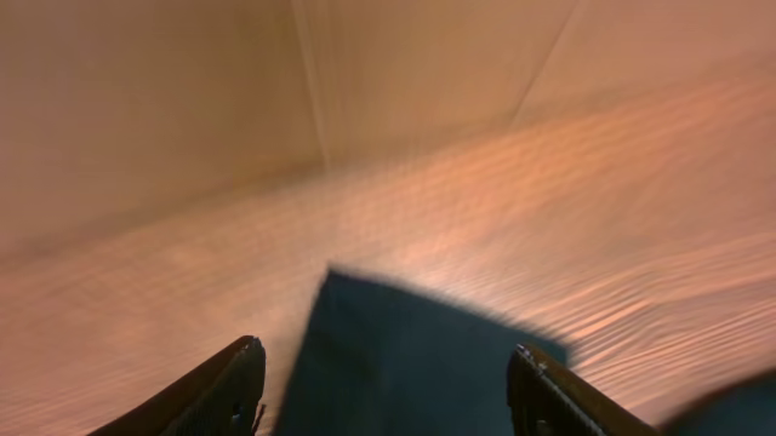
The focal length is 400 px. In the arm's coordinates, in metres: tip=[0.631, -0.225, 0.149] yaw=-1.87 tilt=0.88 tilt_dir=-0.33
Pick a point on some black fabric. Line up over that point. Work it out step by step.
Black fabric: pixel (400, 374)
Spot straight below the gripper: (377, 380)
Gap right in the image ≈ 0.014 m
Gap up in the image ≈ 0.003 m
Image right, in the arm's axes = (cos(yaw), sin(yaw)) = (cos(-1.87), sin(-1.87)) = (-0.295, -0.956)
Image up, in the arm's axes = (-sin(yaw), cos(yaw)) = (0.956, -0.295)
Move = gap right × image right + gap up × image up = 0.014 × (-0.295, -0.956) + 0.003 × (0.956, -0.295) = (-0.001, -0.014) m
Target = tip + move = (0.631, -0.225) + (-0.001, -0.014) = (0.630, -0.239) m
Length of the move = √((-0.001)² + (-0.014)²) = 0.014 m
Lined up to begin with (within 0.02 m)? 0.014 < 0.02, so yes
